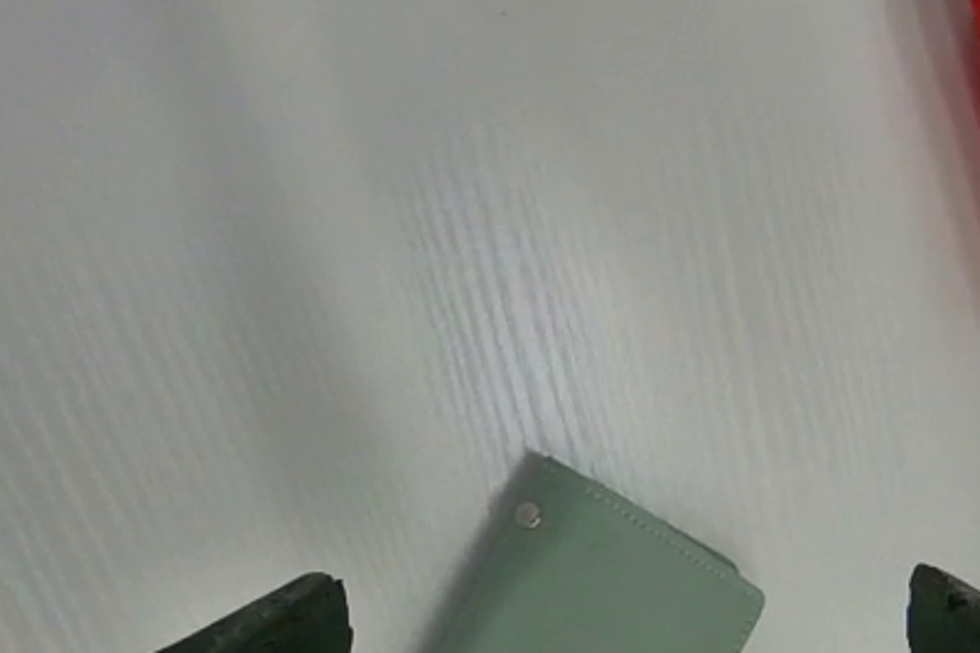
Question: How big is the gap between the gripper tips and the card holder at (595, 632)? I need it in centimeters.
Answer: 11 centimetres

